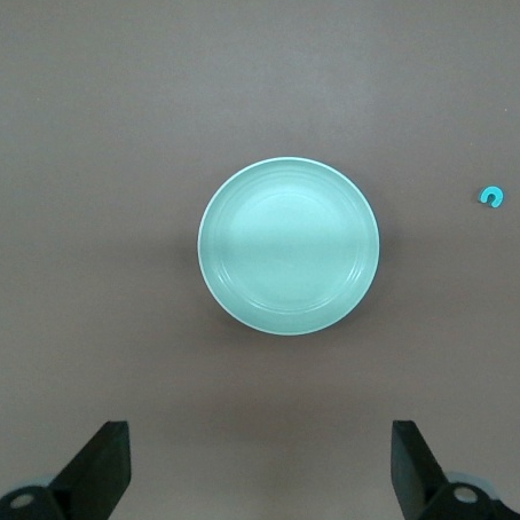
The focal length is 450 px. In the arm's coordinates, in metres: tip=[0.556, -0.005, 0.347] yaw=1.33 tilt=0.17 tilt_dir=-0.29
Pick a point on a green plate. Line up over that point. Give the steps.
Green plate: at (288, 241)
Spot straight below the gripper: (282, 237)
Gap right in the image ~ 0.006 m
Gap up in the image ~ -0.004 m
Image right, in the arm's axes = (cos(yaw), sin(yaw)) = (cos(1.33), sin(1.33)) = (0.238, 0.971)
Image up, in the arm's axes = (-sin(yaw), cos(yaw)) = (-0.971, 0.238)
Move = gap right * image right + gap up * image up = 0.006 * (0.238, 0.971) + (-0.004) * (-0.971, 0.238) = (0.005, 0.005) m
Goal = tip + move = (0.556, -0.005) + (0.005, 0.005) = (0.561, 0.000) m
Distance to move = sqrt(0.005**2 + 0.005**2) = 0.007 m
Lined up before moving (within 0.02 m)? 0.007 < 0.02, so yes
